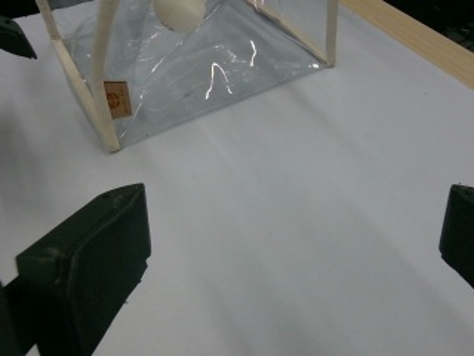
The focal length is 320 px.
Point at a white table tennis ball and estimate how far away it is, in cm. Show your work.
Location: (184, 18)
Edges: (157, 16), (203, 16)
Span in pixels = 203 - 157 = 46 px
True span ≈ 3.5 cm
Distance from the camera = focal length · true span / span in pixels = 320 · 3.5 / 46 = 24.3 cm
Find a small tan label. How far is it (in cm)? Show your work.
Location: (116, 88)
Edges: (115, 81), (122, 116)
Span in pixels = √((122 - 115)² + (116 - 81)²) = 36 px
True span ≈ 2.9 cm
Distance from the camera = focal length · true span / span in pixels = 320 · 2.9 / 36 = 25.8 cm
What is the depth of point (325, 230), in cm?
23.8
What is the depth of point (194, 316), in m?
0.201
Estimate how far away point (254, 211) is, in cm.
24.7
